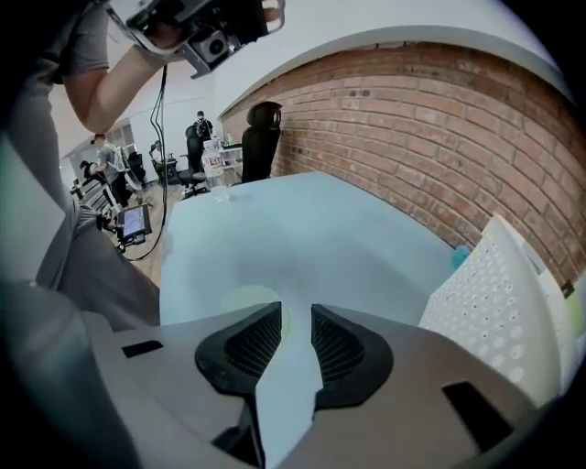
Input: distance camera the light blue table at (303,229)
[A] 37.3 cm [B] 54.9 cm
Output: [A]
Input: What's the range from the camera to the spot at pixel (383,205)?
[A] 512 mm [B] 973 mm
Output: [A]
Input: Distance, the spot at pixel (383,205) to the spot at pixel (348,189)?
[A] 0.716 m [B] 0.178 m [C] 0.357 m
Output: [B]
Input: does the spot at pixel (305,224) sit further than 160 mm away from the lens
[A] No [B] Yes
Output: [B]
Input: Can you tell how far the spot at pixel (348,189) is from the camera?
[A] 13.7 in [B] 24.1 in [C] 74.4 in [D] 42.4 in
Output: [B]
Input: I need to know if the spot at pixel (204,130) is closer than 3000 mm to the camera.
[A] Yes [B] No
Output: [A]
